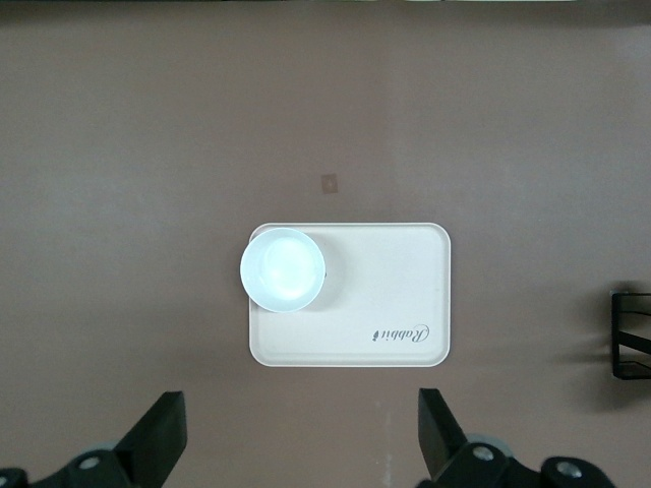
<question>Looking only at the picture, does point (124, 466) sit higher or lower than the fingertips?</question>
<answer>Lower.</answer>
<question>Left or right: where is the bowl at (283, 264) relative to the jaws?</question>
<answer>Left.</answer>
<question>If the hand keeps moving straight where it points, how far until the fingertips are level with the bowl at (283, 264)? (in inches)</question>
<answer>Approx. 16.8 inches.</answer>
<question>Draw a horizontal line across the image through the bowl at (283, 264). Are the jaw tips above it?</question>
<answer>No.</answer>
